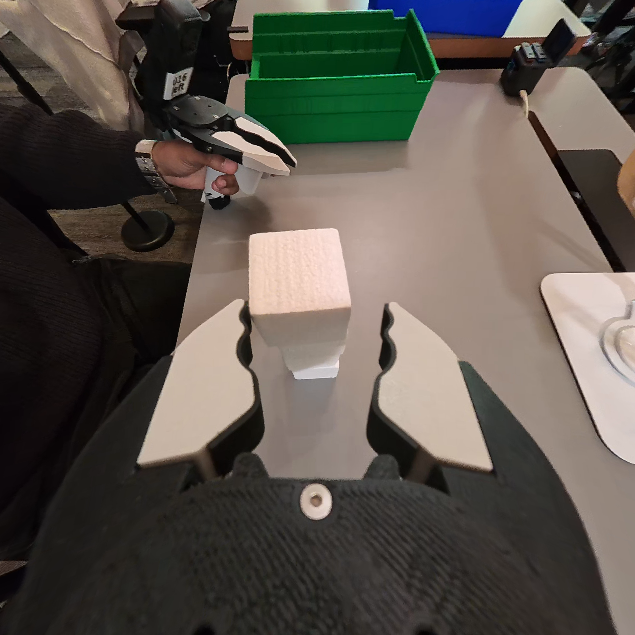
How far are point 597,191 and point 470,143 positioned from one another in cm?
21.2

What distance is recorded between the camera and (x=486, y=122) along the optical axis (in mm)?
500

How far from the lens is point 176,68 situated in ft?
0.908

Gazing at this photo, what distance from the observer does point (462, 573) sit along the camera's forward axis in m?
0.042

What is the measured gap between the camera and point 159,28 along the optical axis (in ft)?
0.820

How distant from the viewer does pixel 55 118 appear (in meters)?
0.329

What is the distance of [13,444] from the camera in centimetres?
27.1

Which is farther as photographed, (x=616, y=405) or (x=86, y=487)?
(x=616, y=405)

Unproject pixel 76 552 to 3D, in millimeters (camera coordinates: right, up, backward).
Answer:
(-42, -41, -47)

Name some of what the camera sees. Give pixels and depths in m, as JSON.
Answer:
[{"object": "grey table", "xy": [446, 223], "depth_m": 0.401}, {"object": "green bin", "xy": [336, 99], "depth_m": 0.409}]

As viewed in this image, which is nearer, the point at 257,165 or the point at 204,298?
the point at 257,165

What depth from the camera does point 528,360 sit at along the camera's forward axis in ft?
1.030

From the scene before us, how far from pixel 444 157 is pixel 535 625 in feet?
1.853

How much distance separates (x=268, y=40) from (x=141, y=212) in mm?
1139

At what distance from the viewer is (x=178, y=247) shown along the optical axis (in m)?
1.267

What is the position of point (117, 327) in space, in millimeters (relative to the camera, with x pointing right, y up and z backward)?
(-290, -15, -387)

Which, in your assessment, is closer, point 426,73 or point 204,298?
point 204,298

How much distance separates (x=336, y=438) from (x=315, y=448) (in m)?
0.025
